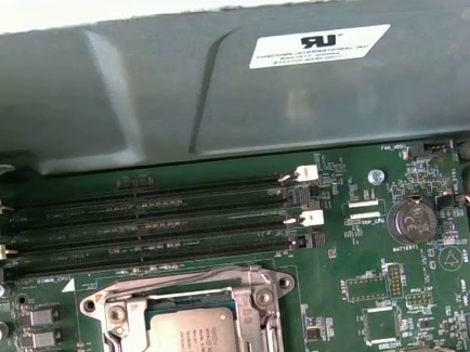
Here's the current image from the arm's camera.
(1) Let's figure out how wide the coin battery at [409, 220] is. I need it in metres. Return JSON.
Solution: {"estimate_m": 0.024}
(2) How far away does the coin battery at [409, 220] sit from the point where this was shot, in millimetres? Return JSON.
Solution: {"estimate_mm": 205}
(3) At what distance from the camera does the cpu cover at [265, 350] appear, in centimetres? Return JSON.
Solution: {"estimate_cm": 20.1}
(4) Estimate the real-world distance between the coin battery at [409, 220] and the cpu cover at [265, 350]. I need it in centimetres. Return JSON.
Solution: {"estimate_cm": 9.3}
